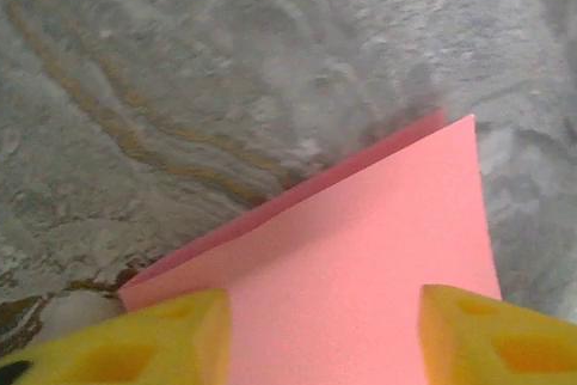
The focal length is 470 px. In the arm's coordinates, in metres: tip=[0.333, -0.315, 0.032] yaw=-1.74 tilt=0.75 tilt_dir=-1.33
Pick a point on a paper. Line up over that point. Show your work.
Paper: at (345, 243)
Spot straight below the gripper: (273, 281)
Gap right in the picture ≈ 0.022 m
Gap up in the picture ≈ 0.003 m
Picture right, in the arm's axes = (cos(yaw), sin(yaw)) = (cos(-1.74), sin(-1.74)) = (-0.168, -0.986)
Picture up, in the arm's axes = (-sin(yaw), cos(yaw)) = (0.986, -0.168)
Move = gap right · picture right + gap up · picture up = 0.022 · (-0.168, -0.986) + 0.003 · (0.986, -0.168) = (-0.001, -0.022) m
Goal = tip + move = (0.333, -0.315) + (-0.001, -0.022) = (0.332, -0.337) m
Distance to move = √((-0.001)² + (-0.022)²) = 0.022 m
Lined up before moving (within 0.02 m)? 0.022 ≥ 0.02, so no
